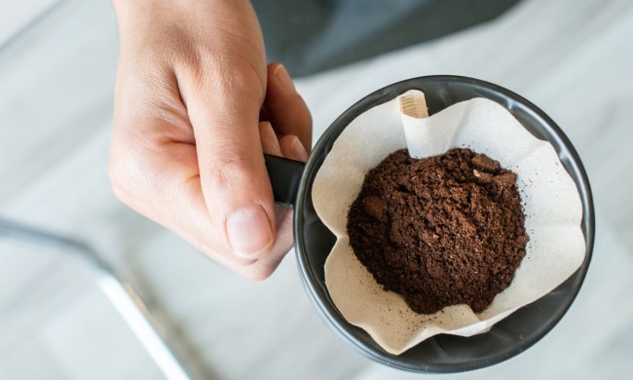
Input: Guess how far the black plastic handle at pixel 284,178 is from the lens. A rough figure will do.
Output: It's roughly 34 cm from the lens.
Input: Judging from the image, how far is the black plastic handle at pixel 284,178 from the surface at 436,154? A rough figure will do.
Output: Roughly 6 cm.
Input: is the paper coffee filter at pixel 428,141 further away than 80 cm from cam
Output: No
Input: Camera-to-pour over coffee dripper at pixel 324,240 range? A rough figure will do.
Output: Somewhere near 33 cm.
Input: Find the depth of the surface at 417,176. A rough figure will do.
Output: 34 cm.
Input: Estimate the distance from the camera to the surface at 316,218. A rough figure will do.
Output: That's 33 cm.
Input: Say the depth of the surface at 436,154. A rough figure will do.
Output: The depth is 35 cm.
Input: How far away from the viewer does the surface at 315,176 sit? A rough figure will do.
Output: 33 cm.
